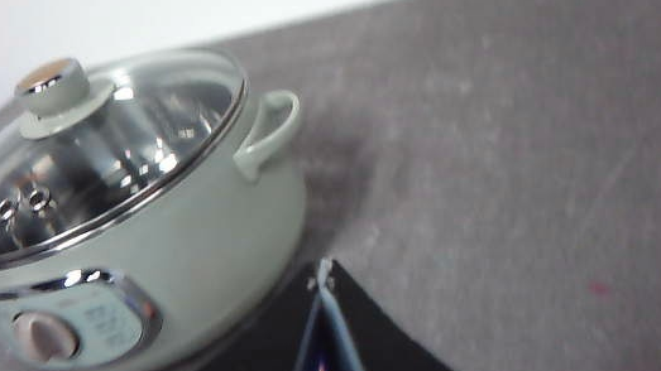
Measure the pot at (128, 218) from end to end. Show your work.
Physical size ≈ 23.7 cm
Endpoints: (25, 360), (231, 60)
Apparent size = √((231 - 25)² + (360 - 60)²) = 364 px
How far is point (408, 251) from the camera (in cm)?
40.9
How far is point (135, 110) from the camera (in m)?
0.420
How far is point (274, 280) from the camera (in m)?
0.400
